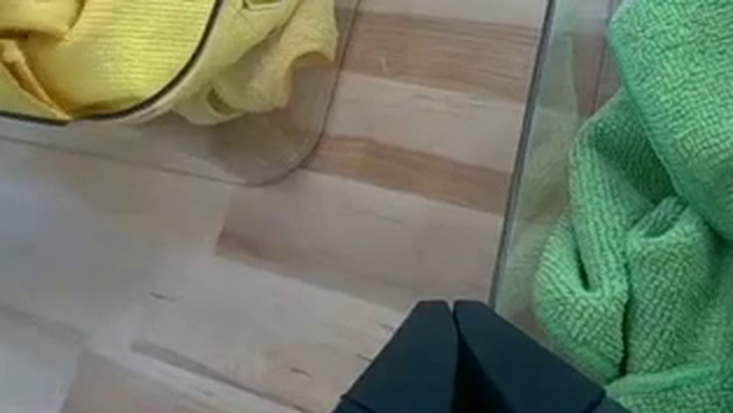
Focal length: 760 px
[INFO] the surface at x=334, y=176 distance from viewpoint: 30.8 cm
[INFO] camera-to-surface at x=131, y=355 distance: 31.5 cm
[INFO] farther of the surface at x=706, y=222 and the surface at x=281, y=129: the surface at x=281, y=129
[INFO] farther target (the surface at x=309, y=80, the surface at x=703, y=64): the surface at x=309, y=80
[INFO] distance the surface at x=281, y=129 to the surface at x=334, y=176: 3.3 cm
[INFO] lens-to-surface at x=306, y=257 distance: 30.3 cm
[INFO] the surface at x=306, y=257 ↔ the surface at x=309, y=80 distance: 7.6 cm
